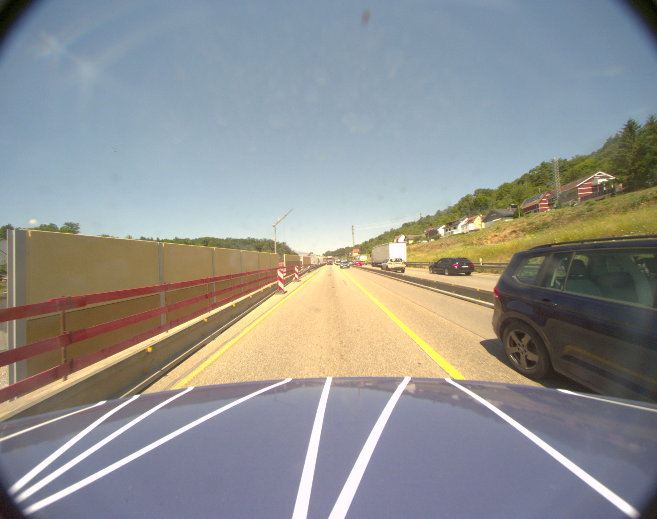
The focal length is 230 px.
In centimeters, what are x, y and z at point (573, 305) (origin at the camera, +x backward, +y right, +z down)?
(-271, 286, 51)

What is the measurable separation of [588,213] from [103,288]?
184 ft

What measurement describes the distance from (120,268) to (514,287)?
12380 mm

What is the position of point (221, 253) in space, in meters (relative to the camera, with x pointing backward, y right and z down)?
(-17.39, -8.14, -0.64)

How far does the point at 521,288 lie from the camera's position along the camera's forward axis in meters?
3.47

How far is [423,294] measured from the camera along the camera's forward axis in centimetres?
1042

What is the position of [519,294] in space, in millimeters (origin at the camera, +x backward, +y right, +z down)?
(-3482, 2861, 481)

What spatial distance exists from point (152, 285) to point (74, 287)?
126 inches

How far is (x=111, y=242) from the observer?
8730 mm

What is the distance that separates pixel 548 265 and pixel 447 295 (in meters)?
6.95

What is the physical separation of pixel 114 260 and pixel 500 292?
1208cm

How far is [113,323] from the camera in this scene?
867 centimetres

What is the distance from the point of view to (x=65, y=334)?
7.10m

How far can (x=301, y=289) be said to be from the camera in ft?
45.3

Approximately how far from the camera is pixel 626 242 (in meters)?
13.7

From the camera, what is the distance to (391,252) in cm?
3402

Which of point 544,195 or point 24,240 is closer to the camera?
point 24,240

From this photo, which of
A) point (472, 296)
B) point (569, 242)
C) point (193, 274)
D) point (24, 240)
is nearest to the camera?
point (472, 296)

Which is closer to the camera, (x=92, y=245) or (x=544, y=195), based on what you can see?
(x=92, y=245)

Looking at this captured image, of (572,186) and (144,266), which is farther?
(572,186)

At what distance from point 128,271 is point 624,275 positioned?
13.1 m

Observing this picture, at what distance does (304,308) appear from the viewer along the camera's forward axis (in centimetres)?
822

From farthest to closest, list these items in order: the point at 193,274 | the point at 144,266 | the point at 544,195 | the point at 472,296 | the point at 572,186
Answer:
the point at 544,195 → the point at 572,186 → the point at 193,274 → the point at 144,266 → the point at 472,296
